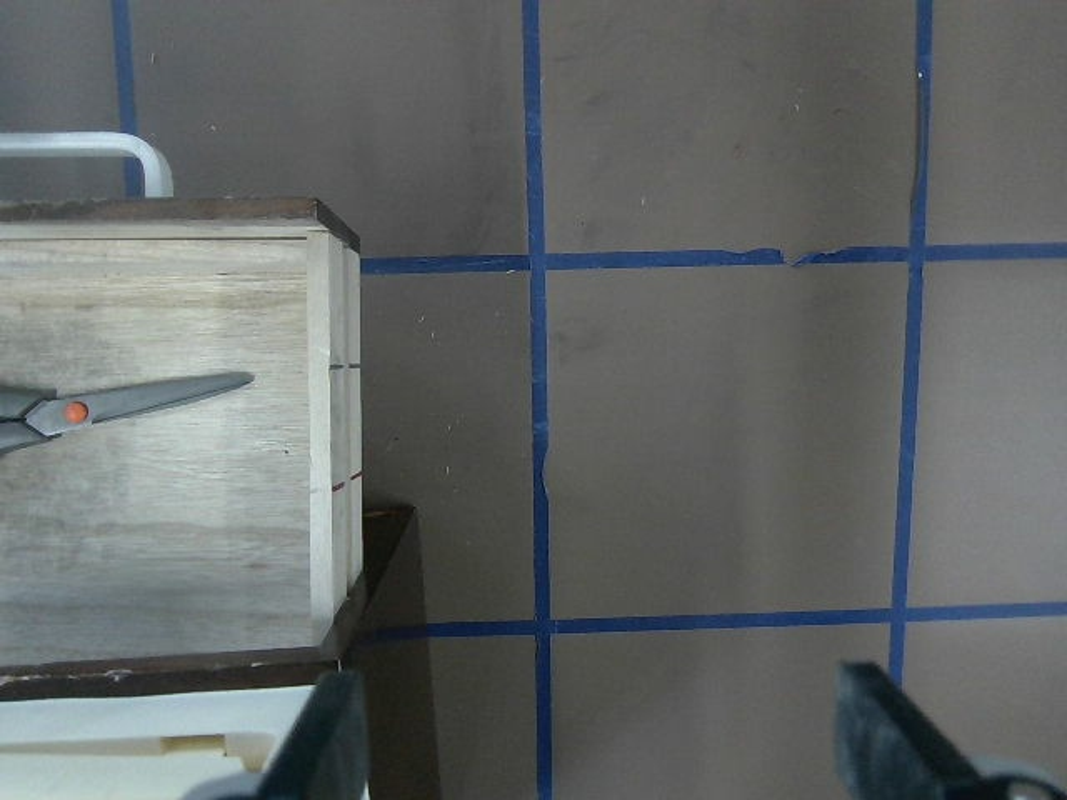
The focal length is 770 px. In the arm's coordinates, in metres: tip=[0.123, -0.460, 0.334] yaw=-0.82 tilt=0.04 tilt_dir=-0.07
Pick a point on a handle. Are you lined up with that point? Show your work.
Handle: pixel (94, 142)
Going straight down, the gripper lands at: (545, 452)
Offset right in the picture ≈ -0.193 m
Offset up in the picture ≈ 0.160 m
Picture right, in the arm's axes = (cos(yaw), sin(yaw)) = (cos(-0.82), sin(-0.82)) = (0.682, -0.731)
Picture up, in the arm's axes = (-sin(yaw), cos(yaw)) = (0.731, 0.682)
Move = offset right * picture right + offset up * picture up = -0.193 * (0.682, -0.731) + 0.160 * (0.731, 0.682) = (-0.015, 0.250) m
New position = tip + move = (0.123, -0.460) + (-0.015, 0.250) = (0.108, -0.210) m
Length of the move = sqrt((-0.015)^2 + 0.250^2) = 0.250 m
Lined up (within 0.02 m)? 0.250 >= 0.02, so no
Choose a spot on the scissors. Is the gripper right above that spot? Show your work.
Scissors: pixel (35, 417)
Going straight down, the gripper lands at: (545, 452)
Offset right in the picture ≈ -0.243 m
Offset up in the picture ≈ 0.040 m
Picture right, in the arm's axes = (cos(yaw), sin(yaw)) = (cos(-0.82), sin(-0.82)) = (0.682, -0.731)
Picture up, in the arm's axes = (-sin(yaw), cos(yaw)) = (0.731, 0.682)
Move = offset right * picture right + offset up * picture up = -0.243 * (0.682, -0.731) + 0.040 * (0.731, 0.682) = (-0.136, 0.205) m
New position = tip + move = (0.123, -0.460) + (-0.136, 0.205) = (-0.013, -0.255) m
Length of the move = sqrt((-0.136)^2 + 0.205^2) = 0.246 m
Lined up (within 0.02 m)? 0.246 >= 0.02, so no
